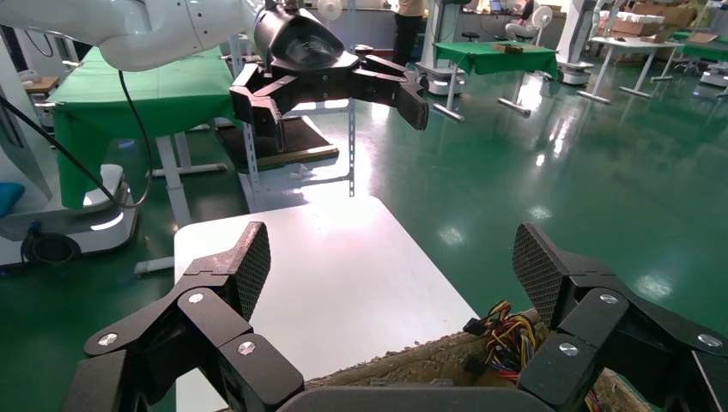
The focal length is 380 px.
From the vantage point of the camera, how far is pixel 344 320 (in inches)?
29.19

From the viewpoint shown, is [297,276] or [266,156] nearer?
[297,276]

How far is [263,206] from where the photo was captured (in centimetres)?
172.6

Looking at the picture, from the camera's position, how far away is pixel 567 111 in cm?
370.9

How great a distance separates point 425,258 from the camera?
0.90 metres

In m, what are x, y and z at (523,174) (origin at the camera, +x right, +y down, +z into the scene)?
(1.108, -0.253, 2.639)

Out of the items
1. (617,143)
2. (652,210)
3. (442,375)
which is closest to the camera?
(442,375)

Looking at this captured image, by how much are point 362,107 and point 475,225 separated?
207.9cm

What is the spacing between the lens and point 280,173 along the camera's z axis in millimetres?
1760

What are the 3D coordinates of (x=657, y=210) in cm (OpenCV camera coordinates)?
(177.6, 0.2, 226.5)

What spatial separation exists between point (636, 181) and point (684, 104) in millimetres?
2239

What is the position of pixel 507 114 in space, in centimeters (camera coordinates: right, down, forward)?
(137.0, -93.0, 361.9)

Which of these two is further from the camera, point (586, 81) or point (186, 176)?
point (586, 81)

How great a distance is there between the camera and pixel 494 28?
4688 millimetres

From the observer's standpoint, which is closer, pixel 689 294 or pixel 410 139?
pixel 689 294

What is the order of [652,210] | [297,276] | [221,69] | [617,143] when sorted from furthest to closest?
[617,143] > [652,210] > [221,69] > [297,276]

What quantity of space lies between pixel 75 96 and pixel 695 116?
4884 mm

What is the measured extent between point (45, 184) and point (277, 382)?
2032 mm

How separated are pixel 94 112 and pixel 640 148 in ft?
11.81

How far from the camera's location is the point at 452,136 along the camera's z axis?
3196mm

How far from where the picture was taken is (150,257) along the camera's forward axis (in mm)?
1789

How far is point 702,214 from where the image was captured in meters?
2.24

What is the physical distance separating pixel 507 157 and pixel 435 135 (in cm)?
65.1
